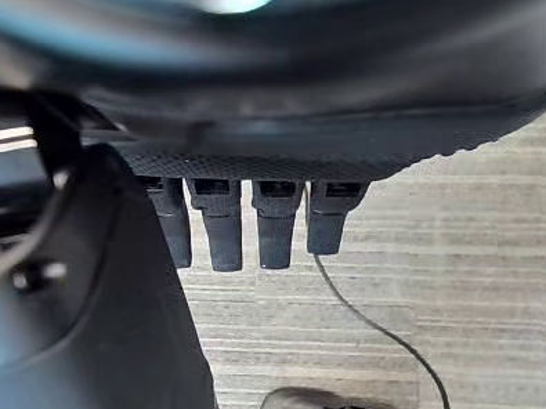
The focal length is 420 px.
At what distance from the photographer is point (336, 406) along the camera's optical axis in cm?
59.2

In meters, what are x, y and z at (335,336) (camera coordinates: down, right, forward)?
(0.198, 0.093, 0.622)

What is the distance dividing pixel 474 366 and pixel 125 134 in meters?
0.668

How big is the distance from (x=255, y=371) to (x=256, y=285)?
0.127m

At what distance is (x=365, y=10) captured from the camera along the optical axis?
0.055 m

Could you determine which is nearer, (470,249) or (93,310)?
(93,310)

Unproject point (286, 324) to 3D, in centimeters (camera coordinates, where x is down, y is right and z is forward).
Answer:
(18.2, 2.0, 63.1)

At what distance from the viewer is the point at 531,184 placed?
63.4 cm

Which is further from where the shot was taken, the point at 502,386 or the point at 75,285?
the point at 502,386

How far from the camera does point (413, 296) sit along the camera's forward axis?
2.047ft

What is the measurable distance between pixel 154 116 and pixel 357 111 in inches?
1.22

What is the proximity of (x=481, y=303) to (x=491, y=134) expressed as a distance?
0.622m

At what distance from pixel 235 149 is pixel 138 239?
22 millimetres

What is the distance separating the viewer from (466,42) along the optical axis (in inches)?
2.33

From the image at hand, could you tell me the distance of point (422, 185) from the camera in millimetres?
647

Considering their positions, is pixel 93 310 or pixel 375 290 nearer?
pixel 93 310

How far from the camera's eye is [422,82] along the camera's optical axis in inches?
2.47

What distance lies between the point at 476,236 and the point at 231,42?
0.656m

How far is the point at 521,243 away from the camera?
0.622m

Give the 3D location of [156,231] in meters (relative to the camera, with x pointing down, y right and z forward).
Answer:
(0.004, -0.019, 0.067)

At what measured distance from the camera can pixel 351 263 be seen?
0.641 m
